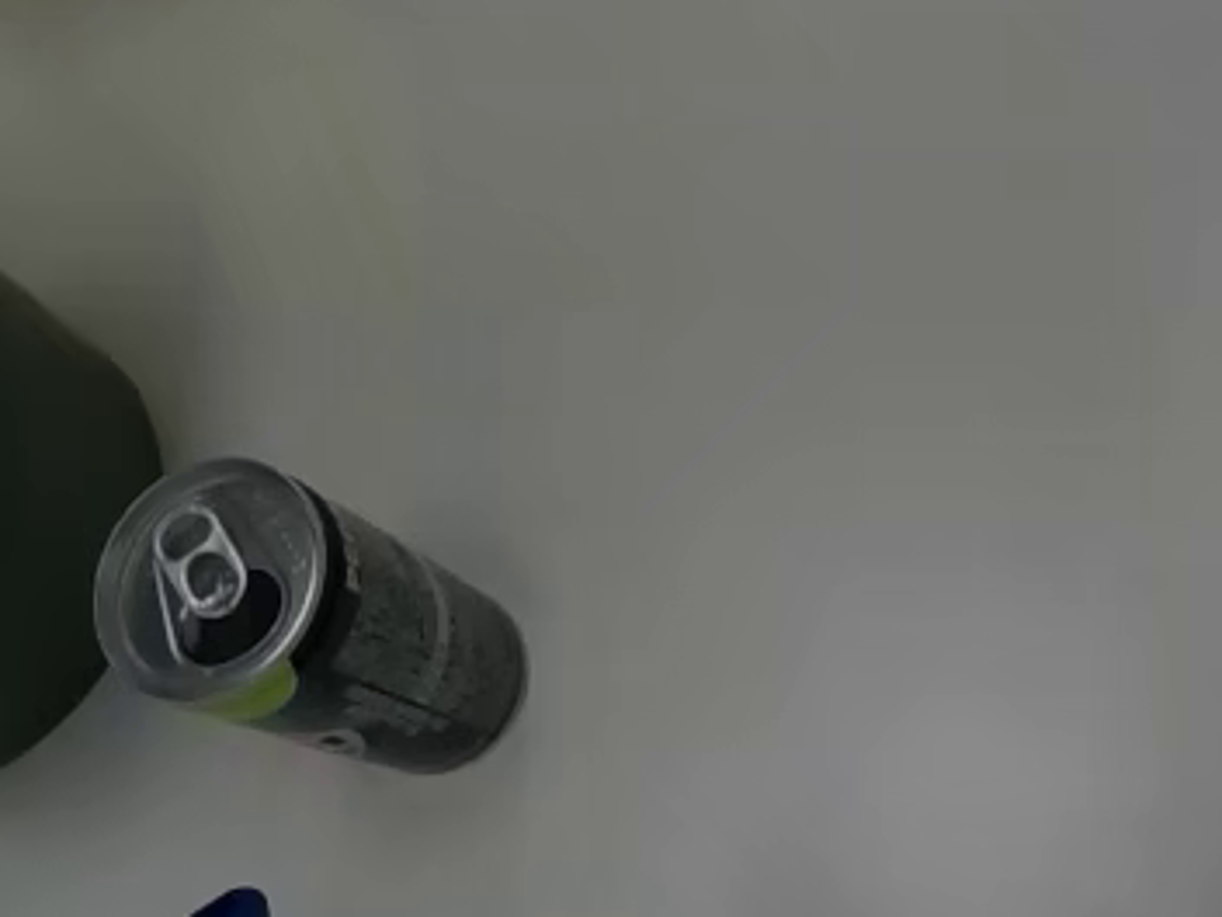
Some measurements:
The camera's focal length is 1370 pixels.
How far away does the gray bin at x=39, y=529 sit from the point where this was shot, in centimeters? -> 35.3 cm from the camera.
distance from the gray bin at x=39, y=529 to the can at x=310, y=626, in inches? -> 5.2 in or so.
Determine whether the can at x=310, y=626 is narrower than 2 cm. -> no
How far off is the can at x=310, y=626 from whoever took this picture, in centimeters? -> The camera is 27.0 cm from the can at x=310, y=626.
